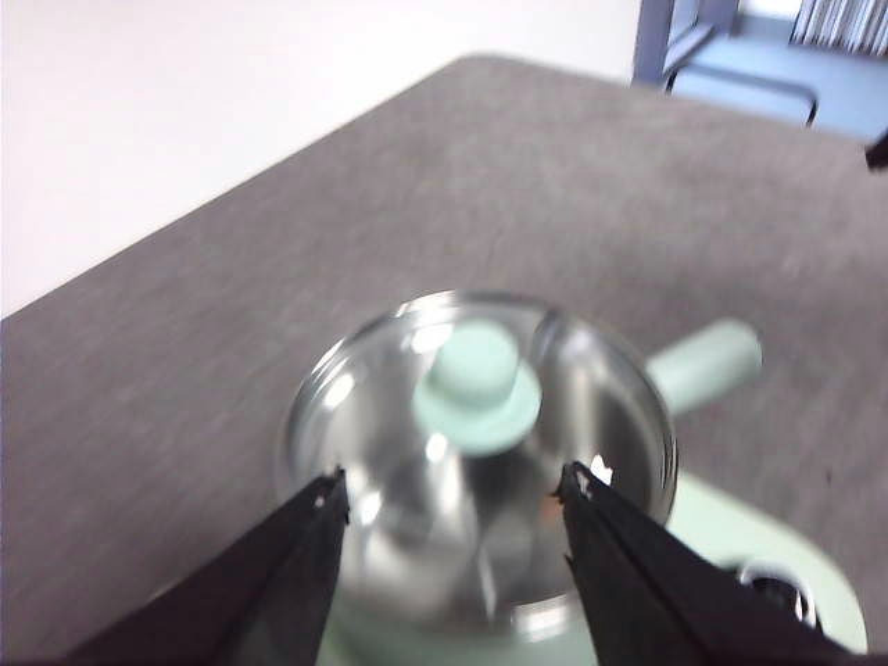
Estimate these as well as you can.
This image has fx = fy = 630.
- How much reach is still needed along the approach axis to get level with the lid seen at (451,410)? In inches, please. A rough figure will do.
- 4 in in the pointing direction.
